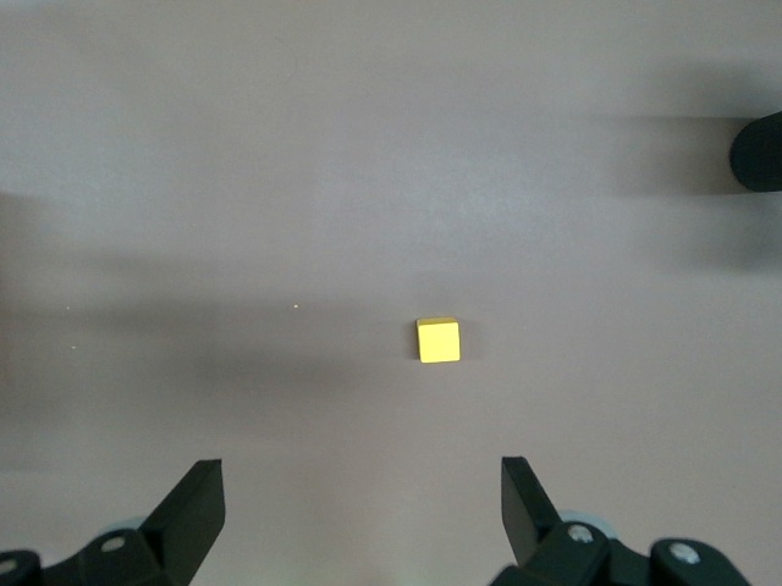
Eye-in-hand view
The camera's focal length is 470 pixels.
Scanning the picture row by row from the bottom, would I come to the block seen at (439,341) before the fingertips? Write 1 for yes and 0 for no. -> 0
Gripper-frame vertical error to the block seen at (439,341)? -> down 4.8 centimetres
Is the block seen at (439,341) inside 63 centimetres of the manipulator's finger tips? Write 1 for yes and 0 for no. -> 1
